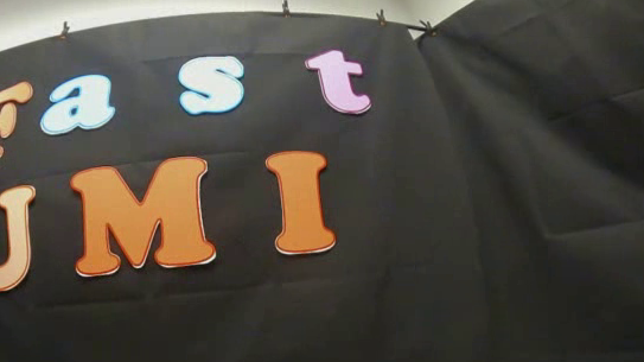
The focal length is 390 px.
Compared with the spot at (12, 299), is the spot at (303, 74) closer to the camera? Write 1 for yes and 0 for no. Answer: 0
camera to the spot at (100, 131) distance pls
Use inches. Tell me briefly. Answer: Looks like 44.6 in.
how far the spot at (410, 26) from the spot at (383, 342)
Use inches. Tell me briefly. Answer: Roughly 63.3 in.
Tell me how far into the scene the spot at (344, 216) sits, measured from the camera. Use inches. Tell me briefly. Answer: 46.9 in from the camera.
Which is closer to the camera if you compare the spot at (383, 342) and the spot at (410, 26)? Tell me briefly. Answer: The spot at (383, 342) is closer.
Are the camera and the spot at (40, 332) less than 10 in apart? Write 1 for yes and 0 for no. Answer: 0
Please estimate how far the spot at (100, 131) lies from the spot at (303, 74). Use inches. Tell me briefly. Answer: Roughly 29.5 in in a straight line.
